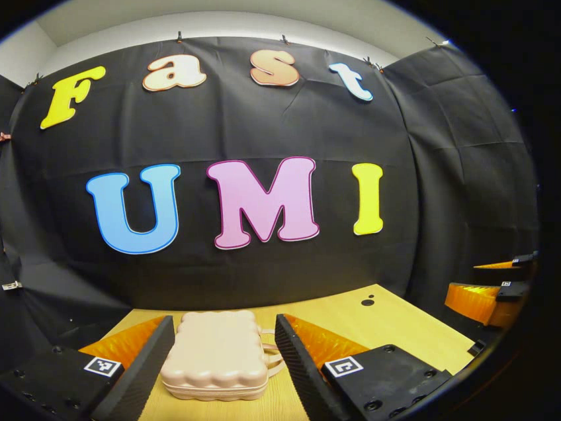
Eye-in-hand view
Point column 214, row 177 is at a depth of 66.3 centimetres.
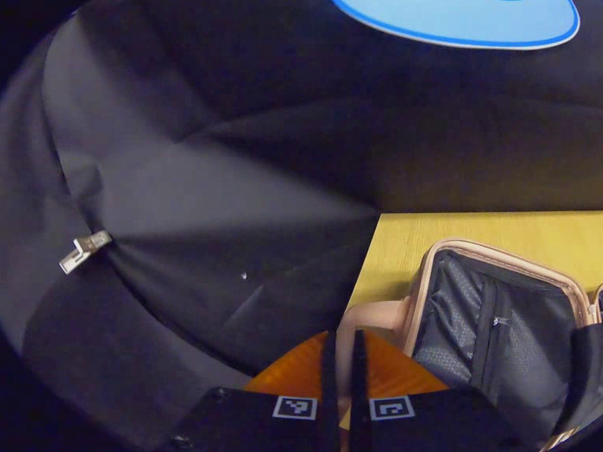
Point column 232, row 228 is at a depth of 45.9 centimetres.
